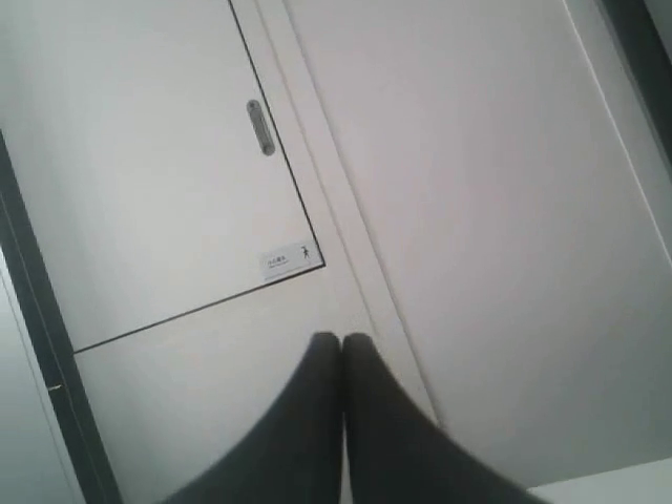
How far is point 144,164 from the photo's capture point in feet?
4.04

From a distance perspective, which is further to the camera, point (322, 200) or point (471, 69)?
point (322, 200)

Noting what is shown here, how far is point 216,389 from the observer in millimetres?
1275

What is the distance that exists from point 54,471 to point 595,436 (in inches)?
49.45

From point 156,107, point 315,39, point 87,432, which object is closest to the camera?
point 315,39

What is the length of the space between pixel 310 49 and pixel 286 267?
0.47m

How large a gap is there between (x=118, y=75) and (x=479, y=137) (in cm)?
83.3

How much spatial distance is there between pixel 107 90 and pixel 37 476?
981 millimetres

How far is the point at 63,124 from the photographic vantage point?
1.27m

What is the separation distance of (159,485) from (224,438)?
0.794 feet

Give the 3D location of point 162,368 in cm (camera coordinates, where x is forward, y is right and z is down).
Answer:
(131.4, -43.5, 34.9)

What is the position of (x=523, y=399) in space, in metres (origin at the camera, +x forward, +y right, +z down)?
(1.042, 0.378, 0.339)

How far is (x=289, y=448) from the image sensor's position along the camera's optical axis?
0.234 ft

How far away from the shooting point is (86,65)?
123.6 centimetres

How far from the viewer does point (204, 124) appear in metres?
1.17

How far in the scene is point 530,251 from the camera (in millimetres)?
998

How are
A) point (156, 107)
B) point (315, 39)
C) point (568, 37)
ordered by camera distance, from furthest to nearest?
point (156, 107), point (315, 39), point (568, 37)

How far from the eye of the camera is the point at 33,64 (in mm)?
1274

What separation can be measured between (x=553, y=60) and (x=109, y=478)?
144.6 cm

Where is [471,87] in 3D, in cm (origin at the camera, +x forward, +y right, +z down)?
(100.9, 26.7, -27.6)

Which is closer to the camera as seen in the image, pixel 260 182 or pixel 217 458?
pixel 260 182

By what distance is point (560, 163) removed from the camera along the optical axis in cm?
97.2

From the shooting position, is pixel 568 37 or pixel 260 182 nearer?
pixel 568 37
